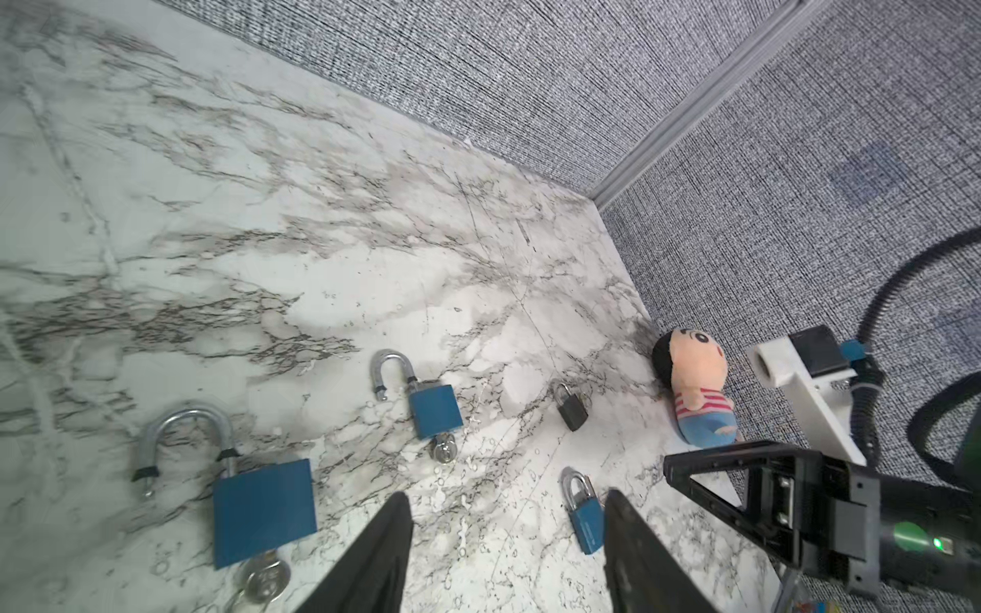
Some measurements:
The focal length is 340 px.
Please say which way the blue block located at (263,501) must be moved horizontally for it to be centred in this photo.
right
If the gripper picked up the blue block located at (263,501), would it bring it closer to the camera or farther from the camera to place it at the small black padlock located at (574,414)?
farther
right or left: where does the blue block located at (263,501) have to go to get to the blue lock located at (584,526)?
right
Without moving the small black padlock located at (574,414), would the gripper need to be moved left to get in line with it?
no
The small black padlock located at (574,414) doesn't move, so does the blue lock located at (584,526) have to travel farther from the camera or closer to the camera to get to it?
farther
